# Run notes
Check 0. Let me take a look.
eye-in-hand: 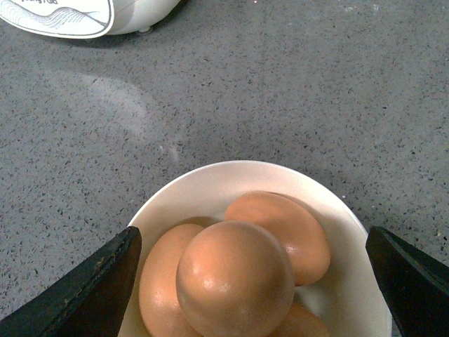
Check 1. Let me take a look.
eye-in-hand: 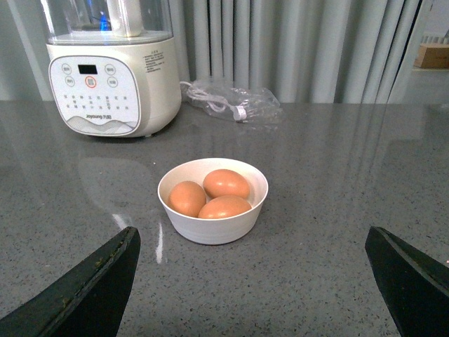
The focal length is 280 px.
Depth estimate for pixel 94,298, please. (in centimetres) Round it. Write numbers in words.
seven centimetres
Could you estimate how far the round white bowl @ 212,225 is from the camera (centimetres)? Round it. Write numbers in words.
twenty-six centimetres
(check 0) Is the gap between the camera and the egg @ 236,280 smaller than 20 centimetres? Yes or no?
yes
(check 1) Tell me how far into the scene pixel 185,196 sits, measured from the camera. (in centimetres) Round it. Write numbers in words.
twenty-nine centimetres
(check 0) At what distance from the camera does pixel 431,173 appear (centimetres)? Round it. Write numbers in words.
eighteen centimetres
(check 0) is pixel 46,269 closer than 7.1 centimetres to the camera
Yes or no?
no
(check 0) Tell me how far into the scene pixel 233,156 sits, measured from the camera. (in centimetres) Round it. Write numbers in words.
twenty centimetres
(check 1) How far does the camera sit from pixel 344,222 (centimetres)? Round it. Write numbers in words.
thirty-two centimetres
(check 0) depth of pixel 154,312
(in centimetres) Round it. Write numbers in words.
twelve centimetres
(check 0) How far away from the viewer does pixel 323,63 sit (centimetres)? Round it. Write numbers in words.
twenty-four centimetres
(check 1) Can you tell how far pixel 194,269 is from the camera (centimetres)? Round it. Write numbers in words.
twenty-six centimetres
